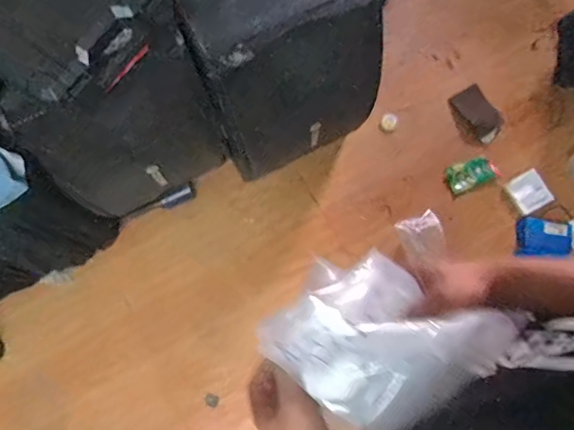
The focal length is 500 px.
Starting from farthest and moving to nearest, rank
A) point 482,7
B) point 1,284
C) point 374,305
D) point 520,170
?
point 482,7, point 520,170, point 1,284, point 374,305

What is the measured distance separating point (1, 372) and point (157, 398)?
0.421 m

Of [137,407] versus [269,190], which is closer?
[137,407]

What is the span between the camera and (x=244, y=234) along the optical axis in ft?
4.683

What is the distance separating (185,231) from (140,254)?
135mm

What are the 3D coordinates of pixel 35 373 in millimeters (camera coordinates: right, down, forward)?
(-646, 409, 1293)

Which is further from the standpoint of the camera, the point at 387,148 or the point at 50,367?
the point at 387,148

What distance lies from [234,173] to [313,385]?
105.1 cm

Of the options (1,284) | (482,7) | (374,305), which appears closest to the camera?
(374,305)

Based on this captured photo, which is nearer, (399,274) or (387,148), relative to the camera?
(399,274)

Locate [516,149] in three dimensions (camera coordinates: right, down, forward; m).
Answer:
(0.637, -0.181, 1.398)

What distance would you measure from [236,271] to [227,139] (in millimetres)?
399

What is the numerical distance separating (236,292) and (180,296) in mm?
150

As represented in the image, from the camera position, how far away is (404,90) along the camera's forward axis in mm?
1430

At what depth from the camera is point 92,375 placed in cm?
128.1

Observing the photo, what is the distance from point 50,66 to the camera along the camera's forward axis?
75.5 cm

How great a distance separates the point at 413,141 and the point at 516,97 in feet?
1.052

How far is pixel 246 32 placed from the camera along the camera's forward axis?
968mm

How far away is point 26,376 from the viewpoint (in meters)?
1.293

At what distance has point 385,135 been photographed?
4.812 ft

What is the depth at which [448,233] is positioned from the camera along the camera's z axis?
1.339 metres

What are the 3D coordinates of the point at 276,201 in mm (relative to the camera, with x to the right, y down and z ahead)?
(-29, -40, 1449)

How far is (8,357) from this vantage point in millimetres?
1309
